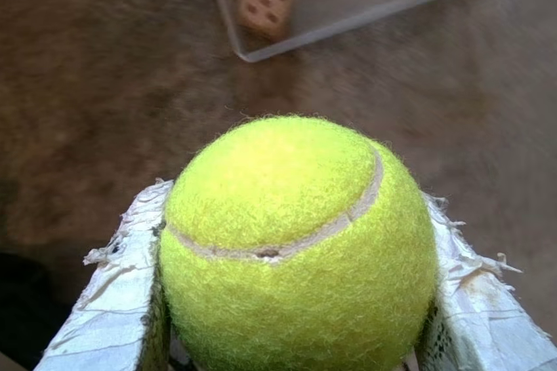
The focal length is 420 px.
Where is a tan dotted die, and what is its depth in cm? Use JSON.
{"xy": [265, 8], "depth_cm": 42.1}
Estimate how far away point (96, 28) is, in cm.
48.3
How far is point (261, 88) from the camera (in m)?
0.488
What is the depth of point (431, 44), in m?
0.472
